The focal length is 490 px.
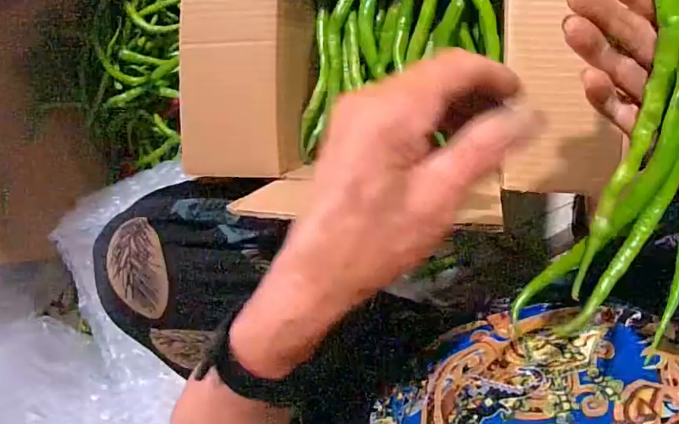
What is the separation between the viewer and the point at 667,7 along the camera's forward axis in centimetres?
17.2

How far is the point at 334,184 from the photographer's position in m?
0.194

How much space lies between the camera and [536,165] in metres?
0.326

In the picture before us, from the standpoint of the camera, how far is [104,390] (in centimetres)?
67.2

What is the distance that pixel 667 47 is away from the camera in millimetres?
178

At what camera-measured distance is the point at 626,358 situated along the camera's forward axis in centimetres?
30.6

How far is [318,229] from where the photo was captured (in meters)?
0.199

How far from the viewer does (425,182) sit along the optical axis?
19.3cm

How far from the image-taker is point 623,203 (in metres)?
0.211
